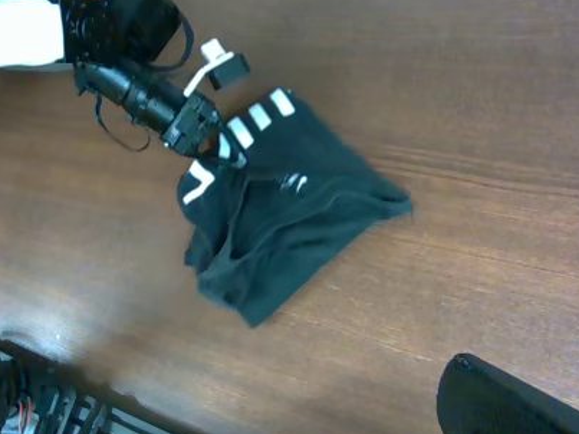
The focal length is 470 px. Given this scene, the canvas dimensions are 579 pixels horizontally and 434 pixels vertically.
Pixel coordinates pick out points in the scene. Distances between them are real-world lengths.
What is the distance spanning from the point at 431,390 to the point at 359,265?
132 millimetres

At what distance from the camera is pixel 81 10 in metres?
0.399

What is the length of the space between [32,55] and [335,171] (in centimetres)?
32.1

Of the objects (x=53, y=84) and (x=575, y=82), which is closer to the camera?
(x=575, y=82)

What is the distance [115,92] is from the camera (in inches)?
18.54

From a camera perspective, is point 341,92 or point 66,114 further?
point 66,114

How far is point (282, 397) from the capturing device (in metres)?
0.474

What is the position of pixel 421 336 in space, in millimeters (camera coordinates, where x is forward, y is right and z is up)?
(461, 122, -112)

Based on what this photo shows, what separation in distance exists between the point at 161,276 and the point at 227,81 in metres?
0.245

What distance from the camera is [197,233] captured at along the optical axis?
53.9 cm

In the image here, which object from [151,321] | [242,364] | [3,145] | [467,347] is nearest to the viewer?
[467,347]

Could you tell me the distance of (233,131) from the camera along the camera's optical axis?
1.794 ft

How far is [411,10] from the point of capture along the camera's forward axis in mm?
589

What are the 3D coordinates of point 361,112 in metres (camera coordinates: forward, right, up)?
(0.559, 0.082, 0.122)

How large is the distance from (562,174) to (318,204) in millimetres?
230

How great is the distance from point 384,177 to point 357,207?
0.163 ft

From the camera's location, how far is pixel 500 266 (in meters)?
0.465

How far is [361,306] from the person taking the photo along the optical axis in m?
0.484

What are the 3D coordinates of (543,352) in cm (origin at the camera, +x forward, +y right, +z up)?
(43.3, 21.4, -11.6)

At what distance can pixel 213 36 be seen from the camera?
669 mm

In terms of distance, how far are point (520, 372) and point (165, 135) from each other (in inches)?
15.64

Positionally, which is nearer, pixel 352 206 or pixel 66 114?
pixel 352 206

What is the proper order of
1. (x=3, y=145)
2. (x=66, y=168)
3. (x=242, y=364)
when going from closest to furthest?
(x=242, y=364), (x=66, y=168), (x=3, y=145)
